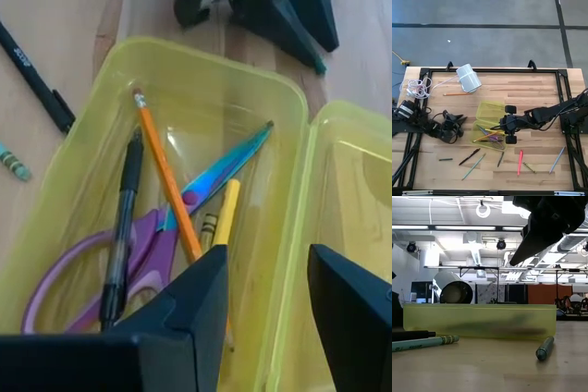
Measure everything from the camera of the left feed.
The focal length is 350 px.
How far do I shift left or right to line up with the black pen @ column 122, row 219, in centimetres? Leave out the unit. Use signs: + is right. -8.0
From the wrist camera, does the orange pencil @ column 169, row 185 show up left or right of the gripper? left
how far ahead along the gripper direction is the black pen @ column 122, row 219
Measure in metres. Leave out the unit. 0.102
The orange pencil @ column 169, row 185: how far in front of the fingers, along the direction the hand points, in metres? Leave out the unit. 0.122
